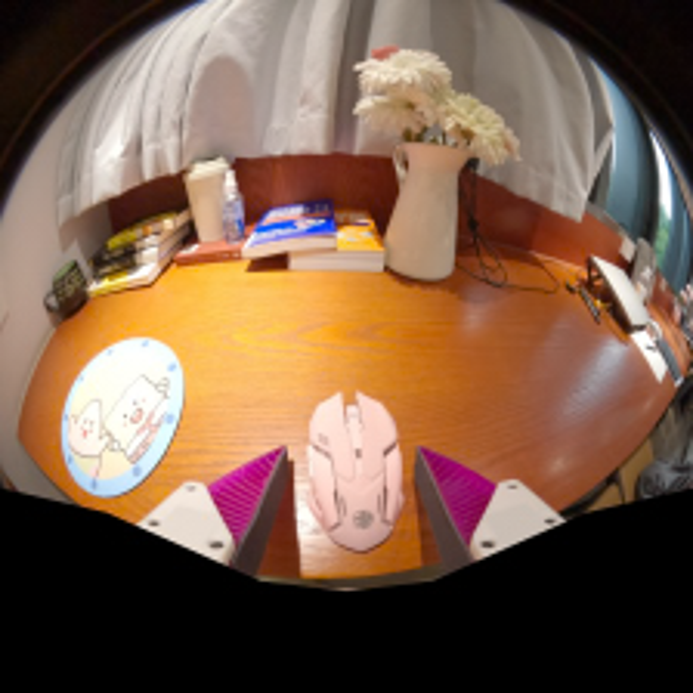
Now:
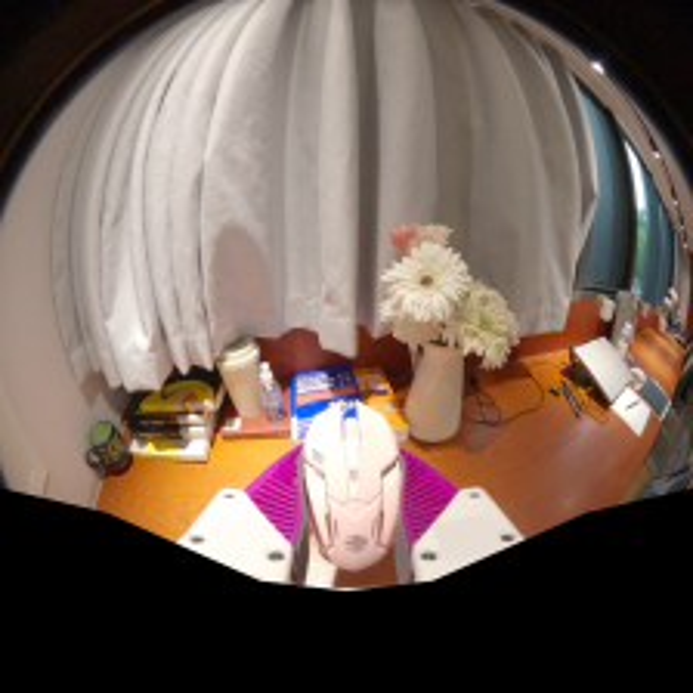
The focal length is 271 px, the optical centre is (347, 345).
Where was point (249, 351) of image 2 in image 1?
[218, 162]
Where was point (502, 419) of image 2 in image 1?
[508, 283]
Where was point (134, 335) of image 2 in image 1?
[113, 149]
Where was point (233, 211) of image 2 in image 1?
[227, 48]
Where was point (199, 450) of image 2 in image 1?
[146, 272]
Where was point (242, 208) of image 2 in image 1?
[235, 46]
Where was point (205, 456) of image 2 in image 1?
[151, 278]
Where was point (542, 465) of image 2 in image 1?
[559, 346]
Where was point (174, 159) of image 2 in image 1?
out of view
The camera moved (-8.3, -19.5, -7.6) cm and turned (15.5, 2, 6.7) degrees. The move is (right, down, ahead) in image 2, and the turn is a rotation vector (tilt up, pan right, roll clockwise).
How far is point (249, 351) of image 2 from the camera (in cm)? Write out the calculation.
Match in image 1: (218, 162)
Lens distortion: too large to triangulate
Depth by eye ≈ 48.2 cm
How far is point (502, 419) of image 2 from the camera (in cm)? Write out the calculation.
Match in image 1: (508, 283)
Lens distortion: too large to triangulate
Depth by eye ≈ 53.9 cm
